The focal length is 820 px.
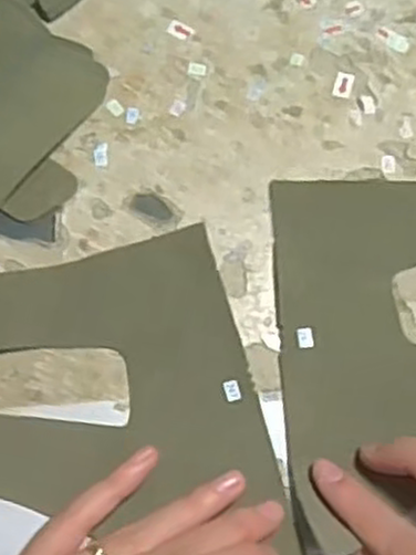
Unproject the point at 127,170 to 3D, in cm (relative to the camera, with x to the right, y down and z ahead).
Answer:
(-3.4, -4.4, 33.9)

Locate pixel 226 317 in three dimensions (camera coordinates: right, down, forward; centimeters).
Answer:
(0.7, 1.6, 32.2)

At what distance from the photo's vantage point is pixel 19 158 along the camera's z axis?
13.02 inches

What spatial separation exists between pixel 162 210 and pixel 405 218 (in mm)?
99

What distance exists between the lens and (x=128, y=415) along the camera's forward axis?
0.310 m

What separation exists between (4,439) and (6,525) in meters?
0.032

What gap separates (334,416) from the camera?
0.317 m

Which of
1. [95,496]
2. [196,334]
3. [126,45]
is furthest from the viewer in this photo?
[126,45]

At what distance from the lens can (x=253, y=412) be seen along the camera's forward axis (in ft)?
1.033

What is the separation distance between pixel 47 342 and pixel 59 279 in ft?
0.086

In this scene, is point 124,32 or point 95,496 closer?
point 95,496

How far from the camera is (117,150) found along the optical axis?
34.1 cm

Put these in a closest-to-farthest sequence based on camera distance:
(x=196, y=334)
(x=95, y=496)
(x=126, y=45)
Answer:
(x=95, y=496), (x=196, y=334), (x=126, y=45)

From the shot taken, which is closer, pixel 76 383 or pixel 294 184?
pixel 76 383

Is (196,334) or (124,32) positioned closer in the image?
(196,334)

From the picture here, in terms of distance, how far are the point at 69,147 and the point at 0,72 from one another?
42 millimetres

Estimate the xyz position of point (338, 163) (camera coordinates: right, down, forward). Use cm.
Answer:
(5.3, -4.7, 34.8)

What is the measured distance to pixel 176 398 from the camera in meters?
0.314

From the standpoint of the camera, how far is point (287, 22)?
1.195ft

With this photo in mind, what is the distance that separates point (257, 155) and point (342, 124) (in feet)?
0.126

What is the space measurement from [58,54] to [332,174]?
0.412 feet

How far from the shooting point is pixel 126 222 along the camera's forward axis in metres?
0.334

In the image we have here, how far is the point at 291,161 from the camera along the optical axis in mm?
346
